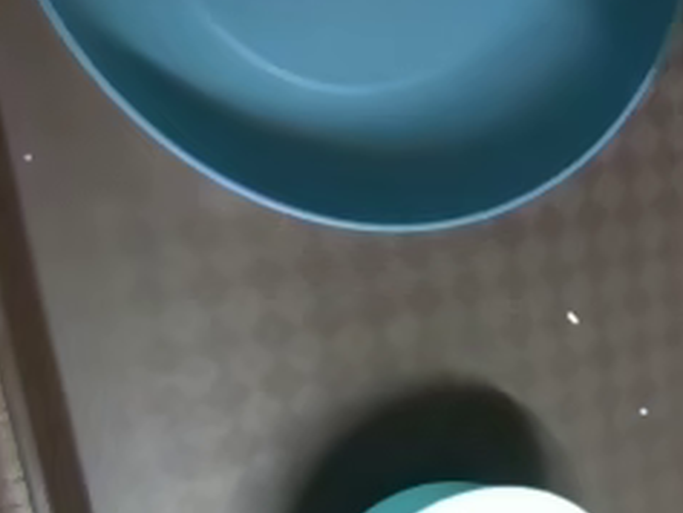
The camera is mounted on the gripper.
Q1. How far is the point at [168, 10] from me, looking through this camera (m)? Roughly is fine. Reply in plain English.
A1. Relative to the camera, the point at [168, 10] sits at a depth of 0.29 m.

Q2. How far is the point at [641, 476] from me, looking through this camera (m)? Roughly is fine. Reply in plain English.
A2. Relative to the camera, the point at [641, 476] sits at a depth of 0.36 m.

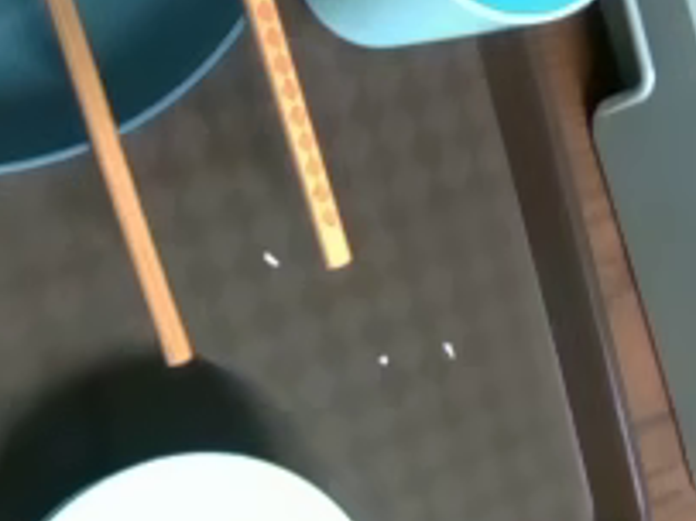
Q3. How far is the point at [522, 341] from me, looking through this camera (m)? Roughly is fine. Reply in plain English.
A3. Relative to the camera, the point at [522, 341] sits at a depth of 0.40 m.

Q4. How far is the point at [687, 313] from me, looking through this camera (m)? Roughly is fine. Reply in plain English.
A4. Relative to the camera, the point at [687, 313] sits at a depth of 0.41 m.

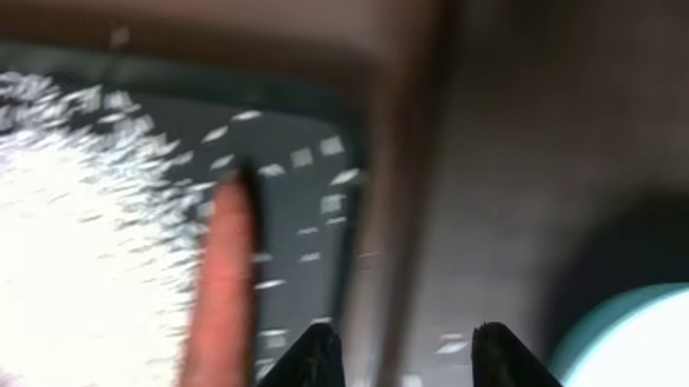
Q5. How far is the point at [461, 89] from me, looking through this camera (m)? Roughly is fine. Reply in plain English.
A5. Relative to the camera, the point at [461, 89] sits at a depth of 0.20 m.

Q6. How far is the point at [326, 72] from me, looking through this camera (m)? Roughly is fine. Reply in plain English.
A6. Relative to the camera, the point at [326, 72] sits at a depth of 0.21 m.

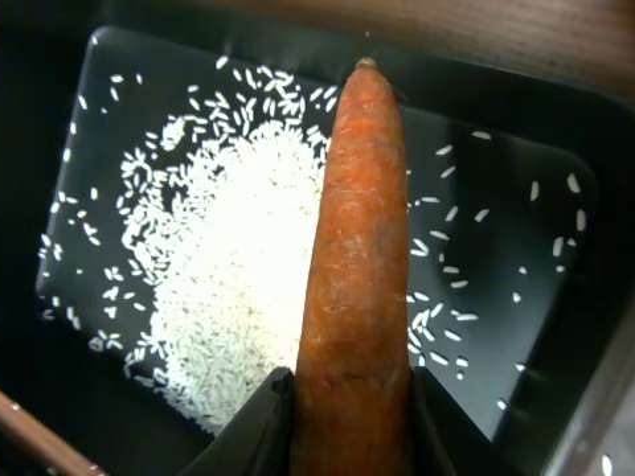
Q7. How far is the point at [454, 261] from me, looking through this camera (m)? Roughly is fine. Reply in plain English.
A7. Relative to the camera, the point at [454, 261] sits at a depth of 0.15 m.

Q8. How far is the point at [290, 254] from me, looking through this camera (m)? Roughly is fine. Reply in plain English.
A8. Relative to the camera, the point at [290, 254] sits at a depth of 0.18 m.

